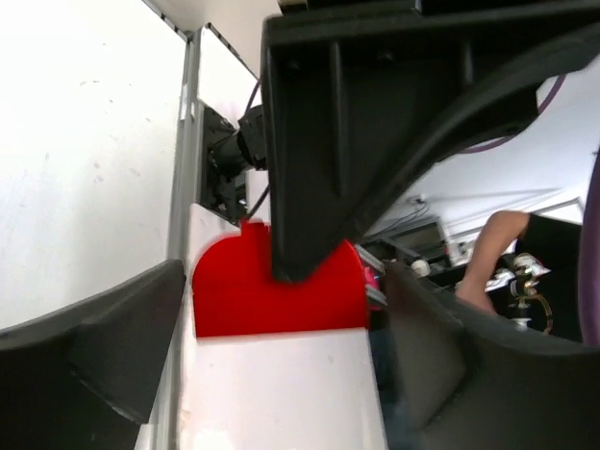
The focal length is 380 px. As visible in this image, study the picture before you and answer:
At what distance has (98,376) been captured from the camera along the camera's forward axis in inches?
3.44

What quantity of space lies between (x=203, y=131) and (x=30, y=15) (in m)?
0.253

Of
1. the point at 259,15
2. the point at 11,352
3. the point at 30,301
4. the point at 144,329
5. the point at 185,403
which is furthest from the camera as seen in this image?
the point at 259,15

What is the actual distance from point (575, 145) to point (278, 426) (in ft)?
7.746

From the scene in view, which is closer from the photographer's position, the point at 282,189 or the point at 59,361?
the point at 59,361

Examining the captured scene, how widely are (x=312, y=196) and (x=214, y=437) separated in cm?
41.6

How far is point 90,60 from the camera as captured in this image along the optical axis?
0.460 meters

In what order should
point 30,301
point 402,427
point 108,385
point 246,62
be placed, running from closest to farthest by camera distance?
point 108,385
point 30,301
point 246,62
point 402,427

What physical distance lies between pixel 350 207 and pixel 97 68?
18.70 inches

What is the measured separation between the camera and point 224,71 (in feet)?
2.422

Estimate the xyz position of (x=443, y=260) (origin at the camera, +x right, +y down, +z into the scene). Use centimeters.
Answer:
(108.5, 26.4, 285.1)

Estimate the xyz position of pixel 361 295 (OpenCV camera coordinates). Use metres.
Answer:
(0.021, 0.024, 0.130)

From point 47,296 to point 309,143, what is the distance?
1.048 feet

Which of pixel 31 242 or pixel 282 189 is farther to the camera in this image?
pixel 31 242

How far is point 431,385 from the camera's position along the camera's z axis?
0.318 ft

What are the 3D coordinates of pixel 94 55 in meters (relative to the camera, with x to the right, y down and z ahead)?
(-0.258, -0.214, 0.469)

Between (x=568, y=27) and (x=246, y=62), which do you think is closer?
(x=568, y=27)

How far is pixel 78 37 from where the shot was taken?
45.4 centimetres

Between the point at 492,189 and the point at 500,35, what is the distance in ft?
9.450

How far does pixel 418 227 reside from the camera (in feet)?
10.078

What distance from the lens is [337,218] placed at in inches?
4.81

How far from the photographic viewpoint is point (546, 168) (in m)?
2.389

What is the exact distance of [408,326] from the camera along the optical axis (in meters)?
0.117
